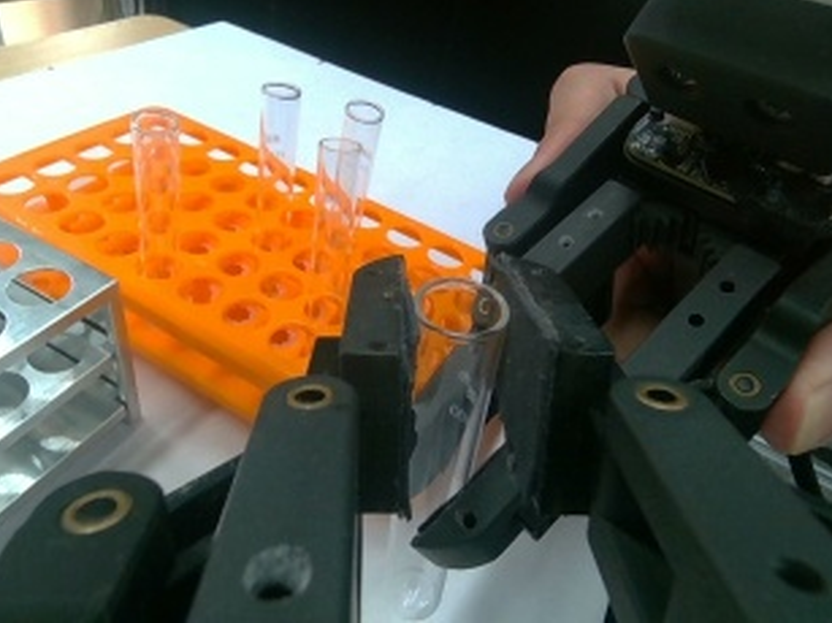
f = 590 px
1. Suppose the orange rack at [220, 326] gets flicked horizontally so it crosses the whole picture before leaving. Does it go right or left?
right
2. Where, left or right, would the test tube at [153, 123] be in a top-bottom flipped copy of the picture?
left
